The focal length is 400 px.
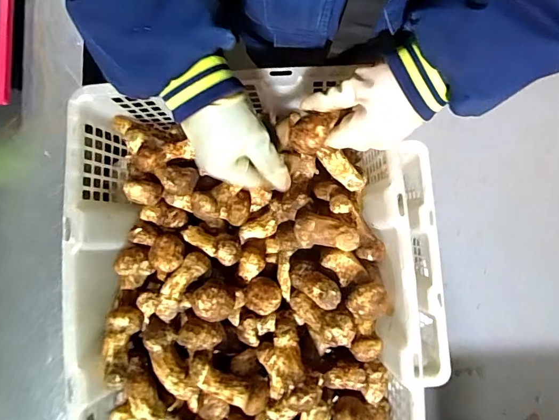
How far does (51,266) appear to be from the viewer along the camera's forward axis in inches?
19.03

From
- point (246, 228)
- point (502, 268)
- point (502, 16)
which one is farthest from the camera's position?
point (502, 268)

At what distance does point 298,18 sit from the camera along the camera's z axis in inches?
14.04

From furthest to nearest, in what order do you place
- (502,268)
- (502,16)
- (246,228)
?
1. (502,268)
2. (246,228)
3. (502,16)

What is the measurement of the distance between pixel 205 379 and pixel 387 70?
0.361 m

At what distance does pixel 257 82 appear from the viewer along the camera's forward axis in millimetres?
436

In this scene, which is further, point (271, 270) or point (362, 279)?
point (271, 270)

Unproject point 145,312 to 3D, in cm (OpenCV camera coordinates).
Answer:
(-15.1, 11.6, 47.8)

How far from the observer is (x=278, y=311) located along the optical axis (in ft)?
1.577

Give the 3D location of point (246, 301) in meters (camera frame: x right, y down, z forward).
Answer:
(-0.037, 0.107, 0.482)

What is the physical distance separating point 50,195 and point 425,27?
450mm

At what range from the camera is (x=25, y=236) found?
1.598 ft

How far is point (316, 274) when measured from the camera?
1.496 ft

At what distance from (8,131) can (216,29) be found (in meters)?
0.337

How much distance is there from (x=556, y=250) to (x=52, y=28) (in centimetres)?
134.6

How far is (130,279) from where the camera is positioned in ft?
1.628

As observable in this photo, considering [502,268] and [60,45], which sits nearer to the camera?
[60,45]

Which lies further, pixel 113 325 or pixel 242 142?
pixel 113 325

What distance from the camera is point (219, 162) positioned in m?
0.356

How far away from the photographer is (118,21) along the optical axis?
28.9 centimetres

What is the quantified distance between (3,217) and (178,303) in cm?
22.9

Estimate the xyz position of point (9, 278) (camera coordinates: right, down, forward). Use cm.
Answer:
(-30.3, 7.6, 48.3)

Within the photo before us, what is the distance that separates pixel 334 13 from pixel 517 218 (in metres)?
1.092
